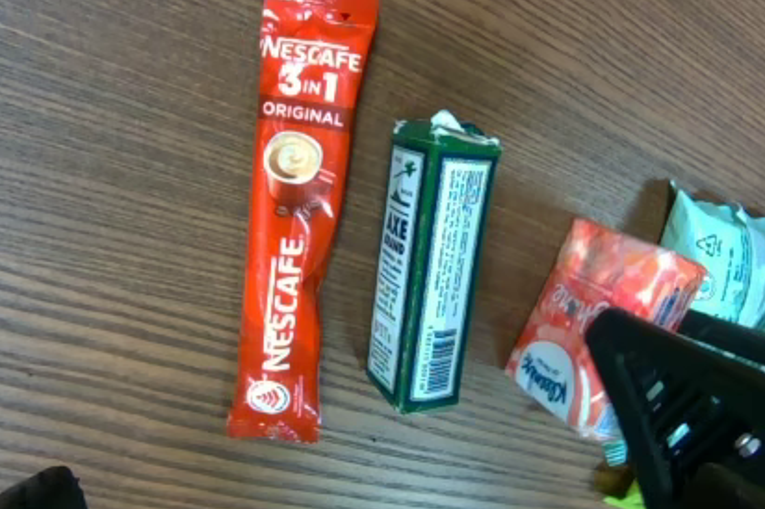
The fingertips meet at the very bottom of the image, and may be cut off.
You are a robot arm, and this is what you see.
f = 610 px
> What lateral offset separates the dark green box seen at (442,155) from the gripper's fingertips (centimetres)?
right 1.7 cm
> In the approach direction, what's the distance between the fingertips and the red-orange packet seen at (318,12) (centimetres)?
12.5 cm
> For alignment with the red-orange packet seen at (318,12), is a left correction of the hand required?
yes
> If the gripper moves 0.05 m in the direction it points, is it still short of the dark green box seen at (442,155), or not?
yes
